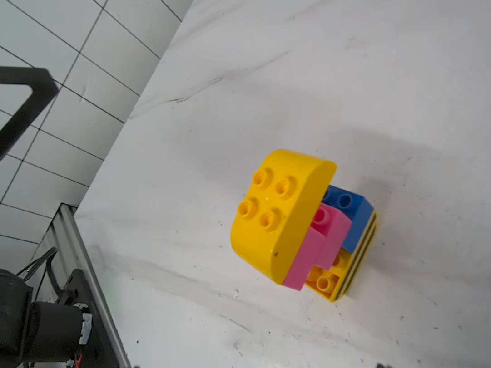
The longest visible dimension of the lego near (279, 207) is 5.9 cm.
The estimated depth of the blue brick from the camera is 18.7 cm.
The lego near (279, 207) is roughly 3.8 cm across.
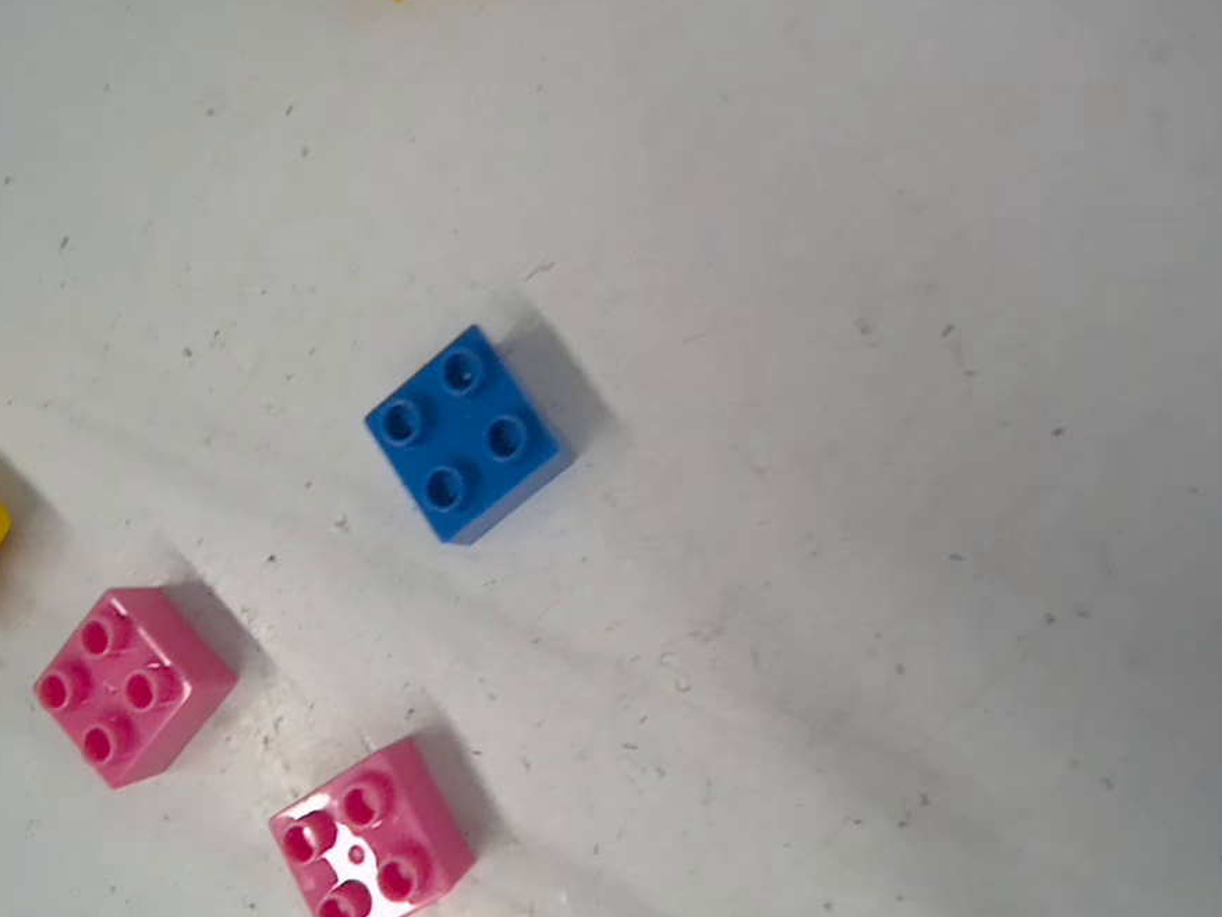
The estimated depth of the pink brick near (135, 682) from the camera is 21.1 cm.
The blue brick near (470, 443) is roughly 3.1 cm across.
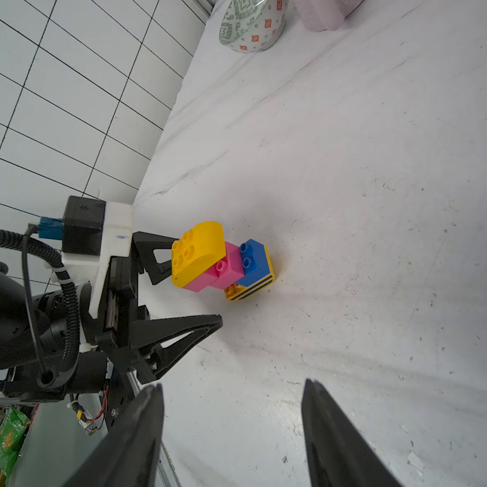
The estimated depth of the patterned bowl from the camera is 36.8 cm.
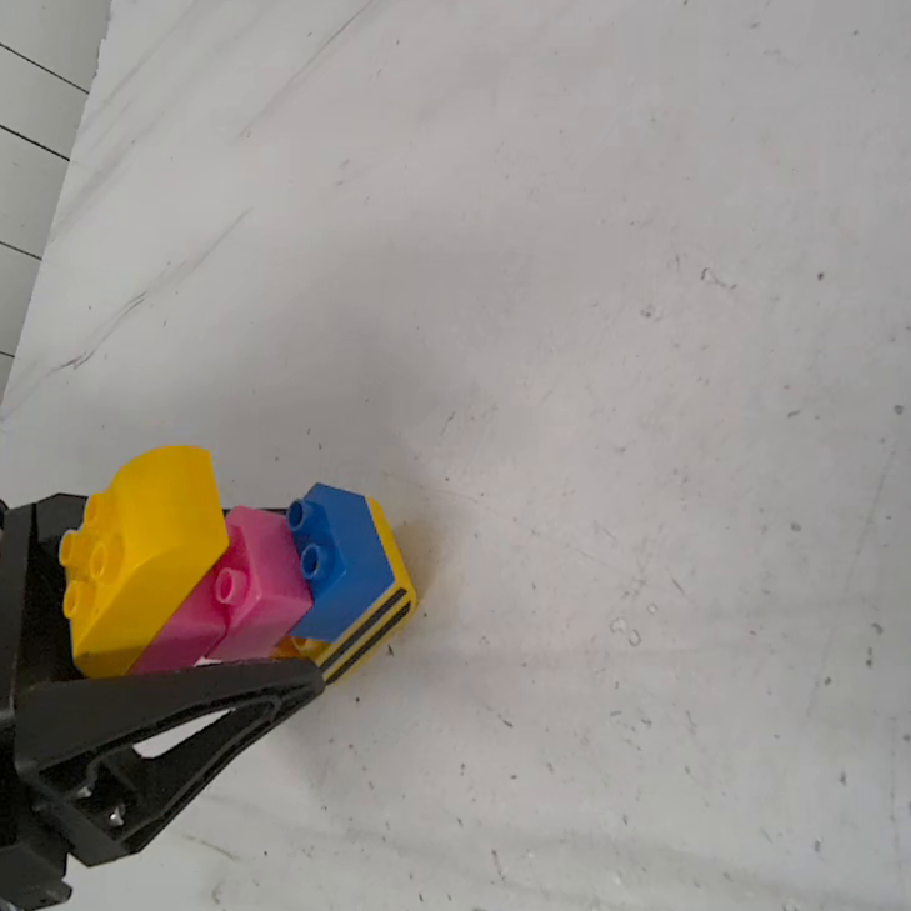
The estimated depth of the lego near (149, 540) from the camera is 21.8 cm.
